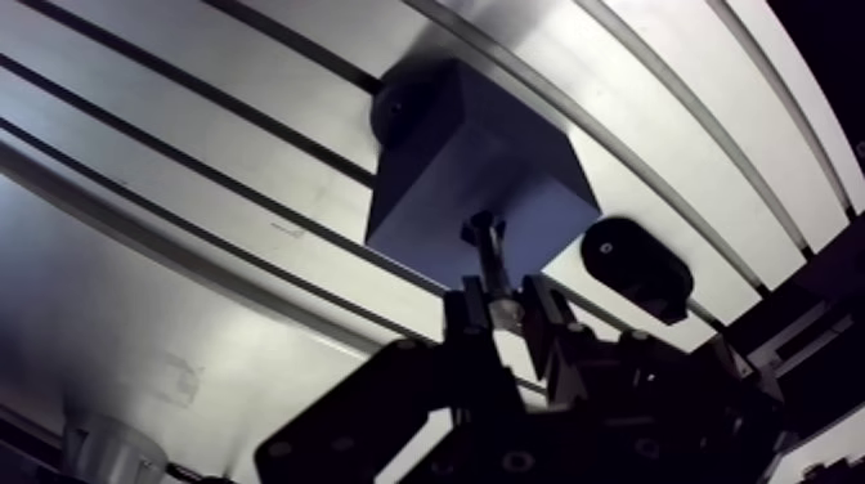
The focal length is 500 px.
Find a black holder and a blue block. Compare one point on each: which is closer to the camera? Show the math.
Black holder: pixel (635, 267), depth: about 28.7 cm
Blue block: pixel (451, 155), depth: about 18.4 cm
Compare the depths: 18.4 < 28.7
Closer: blue block
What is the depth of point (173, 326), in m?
0.354
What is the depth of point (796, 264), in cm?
30.5
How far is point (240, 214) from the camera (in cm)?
29.5
